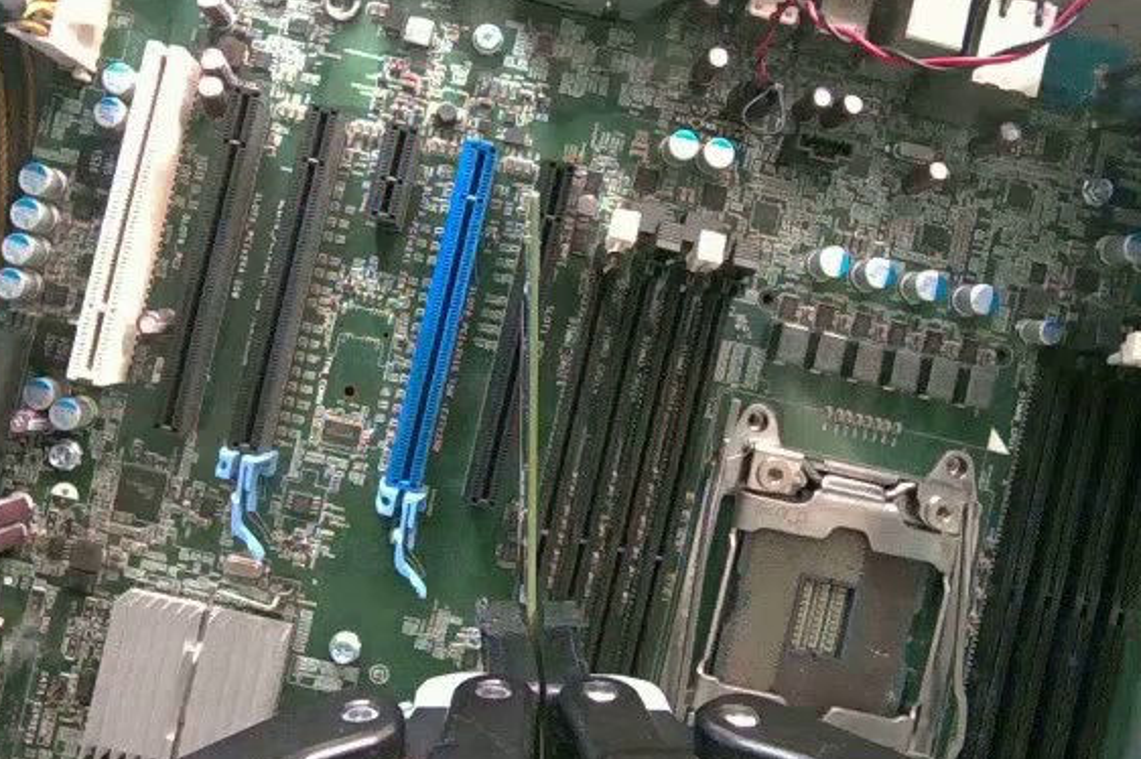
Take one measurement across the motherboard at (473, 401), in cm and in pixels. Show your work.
Physical size ≈ 26.8 cm
Opposite edges: (32, 352), (1021, 463)
Size in pixels = √((1021 − 32)² + (463 − 352)²) = 995 px
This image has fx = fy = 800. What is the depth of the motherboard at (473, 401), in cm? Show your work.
Distance = focal length × physical size ÷ size in pixels = 800 × 26.8 ÷ 995 = 21.5 cm
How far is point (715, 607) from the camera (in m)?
0.209
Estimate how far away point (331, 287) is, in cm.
21.3
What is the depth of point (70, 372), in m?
0.195
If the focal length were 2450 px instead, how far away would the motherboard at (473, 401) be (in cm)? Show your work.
Distance = focal length × physical size ÷ size in pixels = 2450 × 26.8 ÷ 995 = 66.0 cm
